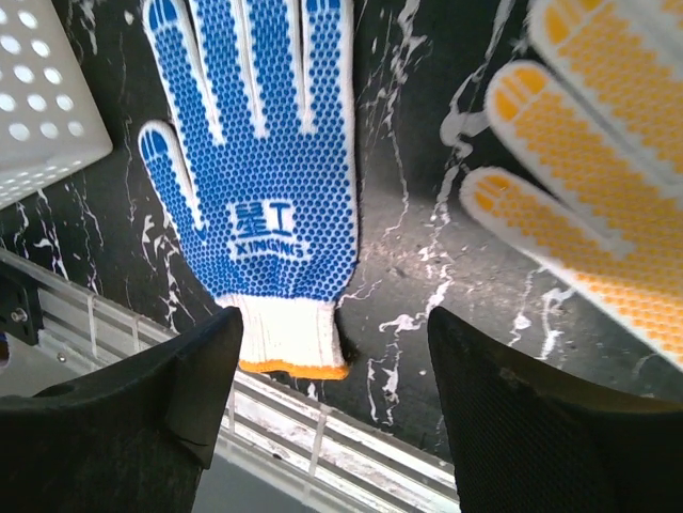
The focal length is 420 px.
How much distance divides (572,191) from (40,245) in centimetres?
37.5

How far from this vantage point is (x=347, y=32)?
175mm

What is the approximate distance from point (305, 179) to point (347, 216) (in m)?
0.03

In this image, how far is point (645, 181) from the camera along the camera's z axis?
15.0 centimetres

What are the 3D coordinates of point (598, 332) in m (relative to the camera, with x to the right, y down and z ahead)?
(0.111, 0.031, 0.180)

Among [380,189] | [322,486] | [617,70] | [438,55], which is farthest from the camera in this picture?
[322,486]

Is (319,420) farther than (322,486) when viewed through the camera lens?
No

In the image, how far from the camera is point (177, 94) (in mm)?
222

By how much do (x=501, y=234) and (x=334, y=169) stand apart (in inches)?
3.19

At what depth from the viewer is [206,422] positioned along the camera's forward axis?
0.369ft

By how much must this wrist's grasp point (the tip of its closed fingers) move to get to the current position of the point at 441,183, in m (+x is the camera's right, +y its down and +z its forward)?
(0.047, -0.054, 0.037)

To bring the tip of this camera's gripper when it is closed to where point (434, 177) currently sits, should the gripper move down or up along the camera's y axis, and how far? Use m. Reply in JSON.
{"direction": "up", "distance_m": 0.057}

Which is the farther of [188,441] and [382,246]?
[382,246]

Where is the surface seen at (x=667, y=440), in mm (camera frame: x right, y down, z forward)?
(36, 20, 46)

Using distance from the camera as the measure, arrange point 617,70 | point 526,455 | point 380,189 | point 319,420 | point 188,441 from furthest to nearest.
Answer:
point 319,420 → point 380,189 → point 617,70 → point 188,441 → point 526,455

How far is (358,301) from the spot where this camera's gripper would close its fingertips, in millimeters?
78

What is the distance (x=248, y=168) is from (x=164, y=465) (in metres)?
0.16

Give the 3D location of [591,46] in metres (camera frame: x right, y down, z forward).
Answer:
(0.086, -0.074, 0.143)

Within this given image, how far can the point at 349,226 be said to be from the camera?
20.6cm

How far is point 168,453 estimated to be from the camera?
88 mm

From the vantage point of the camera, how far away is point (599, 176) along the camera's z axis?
15.5 cm

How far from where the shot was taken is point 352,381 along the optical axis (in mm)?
247

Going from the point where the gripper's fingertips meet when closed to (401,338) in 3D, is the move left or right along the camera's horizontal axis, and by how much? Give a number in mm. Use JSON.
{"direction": "right", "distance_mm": 34}

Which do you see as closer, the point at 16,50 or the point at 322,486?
the point at 16,50

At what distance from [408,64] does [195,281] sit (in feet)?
0.60

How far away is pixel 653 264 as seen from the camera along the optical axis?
0.16m

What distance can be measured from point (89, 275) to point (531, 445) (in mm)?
337
